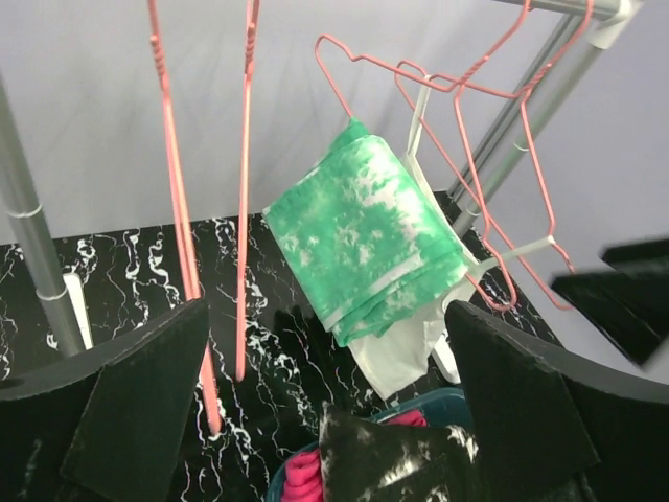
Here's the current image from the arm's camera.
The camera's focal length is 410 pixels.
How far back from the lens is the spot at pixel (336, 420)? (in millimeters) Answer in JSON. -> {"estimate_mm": 481}
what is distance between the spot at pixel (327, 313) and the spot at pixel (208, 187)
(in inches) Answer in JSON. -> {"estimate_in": 13.3}
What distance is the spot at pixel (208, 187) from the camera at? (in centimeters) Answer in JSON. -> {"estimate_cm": 73.3}
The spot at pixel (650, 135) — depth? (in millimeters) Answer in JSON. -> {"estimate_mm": 682}
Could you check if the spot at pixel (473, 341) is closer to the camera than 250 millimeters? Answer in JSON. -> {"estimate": true}
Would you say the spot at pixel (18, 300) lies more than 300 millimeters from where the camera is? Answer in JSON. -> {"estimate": true}
